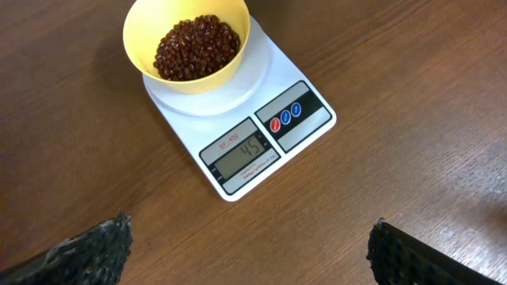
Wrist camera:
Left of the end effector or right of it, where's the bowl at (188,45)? My answer: left.
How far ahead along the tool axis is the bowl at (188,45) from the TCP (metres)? Estimated 0.220 metres.
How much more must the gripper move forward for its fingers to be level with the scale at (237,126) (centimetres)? Around 18.5 centimetres to go.
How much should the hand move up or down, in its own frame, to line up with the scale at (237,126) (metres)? It's 0.033 metres down in the gripper's frame.
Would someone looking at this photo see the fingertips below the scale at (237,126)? Yes.
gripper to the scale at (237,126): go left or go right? Should be left.
